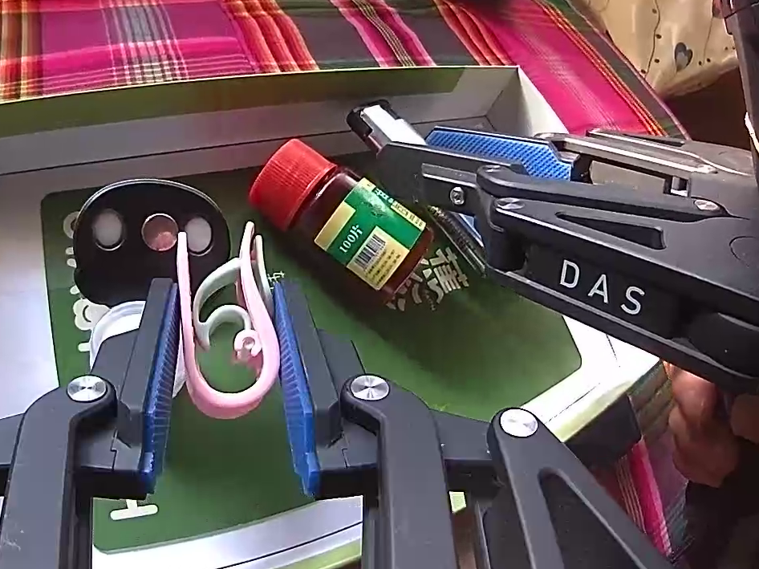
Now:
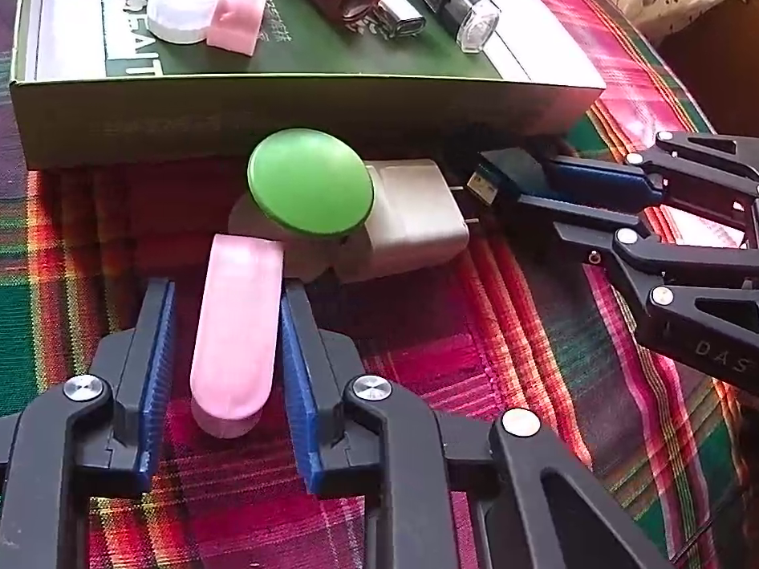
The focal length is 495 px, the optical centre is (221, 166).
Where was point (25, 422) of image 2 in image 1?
on the gripper
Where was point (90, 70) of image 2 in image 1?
hidden
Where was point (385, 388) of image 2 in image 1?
on the gripper
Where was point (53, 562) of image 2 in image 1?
on the gripper
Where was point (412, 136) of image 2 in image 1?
hidden
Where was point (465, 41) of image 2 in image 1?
hidden
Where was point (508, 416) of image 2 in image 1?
on the gripper
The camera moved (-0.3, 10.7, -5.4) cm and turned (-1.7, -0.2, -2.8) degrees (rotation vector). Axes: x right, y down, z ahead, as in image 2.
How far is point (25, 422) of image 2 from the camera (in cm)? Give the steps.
Match in image 1: it moves with the camera, so can't triangulate
Estimated depth ≈ 6.6 cm
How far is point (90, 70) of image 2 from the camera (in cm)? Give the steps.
Match in image 1: hidden, so can't triangulate
Estimated depth ≈ 16.9 cm
